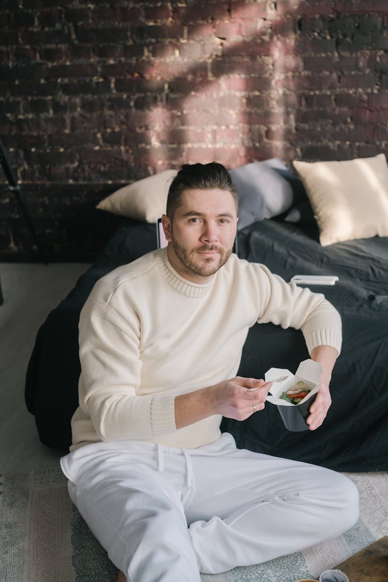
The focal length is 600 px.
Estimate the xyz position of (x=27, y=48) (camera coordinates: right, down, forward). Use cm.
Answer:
(-112, -163, 407)

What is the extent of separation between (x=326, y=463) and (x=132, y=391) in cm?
88

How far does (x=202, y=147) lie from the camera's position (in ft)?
13.7

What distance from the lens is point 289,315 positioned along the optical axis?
6.41ft

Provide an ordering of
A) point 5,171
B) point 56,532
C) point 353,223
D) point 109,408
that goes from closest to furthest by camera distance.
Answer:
point 109,408 < point 56,532 < point 353,223 < point 5,171

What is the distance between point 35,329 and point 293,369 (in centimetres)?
181

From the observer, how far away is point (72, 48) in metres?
4.05

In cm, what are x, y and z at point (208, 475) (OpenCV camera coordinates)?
(4, 51, 168)

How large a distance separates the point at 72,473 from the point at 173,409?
0.34 m

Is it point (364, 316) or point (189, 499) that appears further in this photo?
point (364, 316)

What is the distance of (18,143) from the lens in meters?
4.28

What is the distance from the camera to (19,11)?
13.1 ft

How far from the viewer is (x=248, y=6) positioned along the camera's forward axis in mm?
3869

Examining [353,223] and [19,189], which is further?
[19,189]

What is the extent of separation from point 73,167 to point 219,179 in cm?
290

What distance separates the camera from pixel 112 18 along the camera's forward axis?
3.97 meters

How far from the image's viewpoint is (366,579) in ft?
4.45

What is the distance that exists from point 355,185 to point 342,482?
6.65 ft

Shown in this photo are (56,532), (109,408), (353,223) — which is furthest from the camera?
(353,223)

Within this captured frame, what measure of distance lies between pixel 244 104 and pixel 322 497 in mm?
3013

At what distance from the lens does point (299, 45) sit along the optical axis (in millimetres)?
3902

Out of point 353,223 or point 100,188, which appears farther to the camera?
point 100,188

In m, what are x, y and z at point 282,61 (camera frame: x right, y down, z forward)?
(0.58, -1.49, 3.95)
